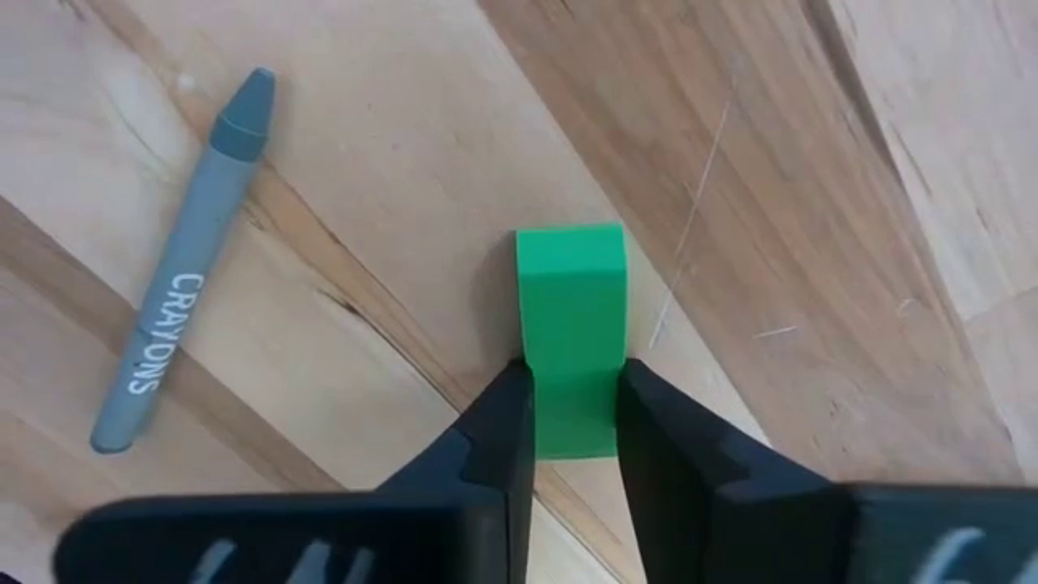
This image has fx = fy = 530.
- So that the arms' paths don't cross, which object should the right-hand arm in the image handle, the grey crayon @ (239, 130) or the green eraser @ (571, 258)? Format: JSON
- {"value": "the green eraser"}
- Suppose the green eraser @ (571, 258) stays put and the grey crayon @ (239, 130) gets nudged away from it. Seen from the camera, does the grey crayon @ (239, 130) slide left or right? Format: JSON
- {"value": "left"}
